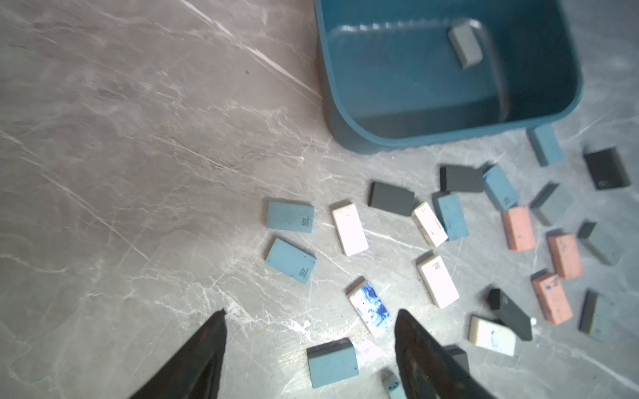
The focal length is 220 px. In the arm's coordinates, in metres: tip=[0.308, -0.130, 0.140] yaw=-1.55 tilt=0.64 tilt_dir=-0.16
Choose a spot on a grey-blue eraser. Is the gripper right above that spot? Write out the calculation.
Grey-blue eraser: at (289, 216)
Where the gripper would land: (295, 274)
Offset right in the picture ≈ -0.007 m
Offset up in the picture ≈ 0.050 m
Picture right, in the arm's axes = (cos(yaw), sin(yaw)) = (cos(-1.55), sin(-1.55)) = (0.021, -1.000)
Picture up, in the arm's axes = (-sin(yaw), cos(yaw)) = (1.000, 0.021)
Move = offset right · picture right + offset up · picture up = -0.007 · (0.021, -1.000) + 0.050 · (1.000, 0.021) = (0.050, 0.008) m
Goal = tip + move = (0.308, -0.130) + (0.050, 0.008) = (0.358, -0.122) m
Length of the move = √(0.050² + 0.008²) = 0.051 m
Lined up (within 0.02 m)? 0.051 ≥ 0.02, so no
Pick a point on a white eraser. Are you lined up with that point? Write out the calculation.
White eraser: at (344, 215)
Where the gripper would land: (295, 274)
Offset right in the picture ≈ 0.048 m
Offset up in the picture ≈ 0.052 m
Picture right, in the arm's axes = (cos(yaw), sin(yaw)) = (cos(-1.55), sin(-1.55)) = (0.021, -1.000)
Picture up, in the arm's axes = (-sin(yaw), cos(yaw)) = (1.000, 0.021)
Move = offset right · picture right + offset up · picture up = 0.048 · (0.021, -1.000) + 0.052 · (1.000, 0.021) = (0.053, -0.047) m
Goal = tip + move = (0.308, -0.130) + (0.053, -0.047) = (0.361, -0.177) m
Length of the move = √(0.053² + (-0.047)²) = 0.071 m
Lined up (within 0.02 m)? 0.071 ≥ 0.02, so no
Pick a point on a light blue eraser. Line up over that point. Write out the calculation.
Light blue eraser: at (502, 193)
Where the gripper would land: (295, 274)
Offset right in the picture ≈ 0.228 m
Offset up in the picture ≈ 0.076 m
Picture right, in the arm's axes = (cos(yaw), sin(yaw)) = (cos(-1.55), sin(-1.55)) = (0.021, -1.000)
Picture up, in the arm's axes = (-sin(yaw), cos(yaw)) = (1.000, 0.021)
Move = offset right · picture right + offset up · picture up = 0.228 · (0.021, -1.000) + 0.076 · (1.000, 0.021) = (0.081, -0.226) m
Goal = tip + move = (0.308, -0.130) + (0.081, -0.226) = (0.389, -0.356) m
Length of the move = √(0.081² + (-0.226)²) = 0.240 m
Lined up before moving (within 0.02 m)? 0.240 ≥ 0.02, so no
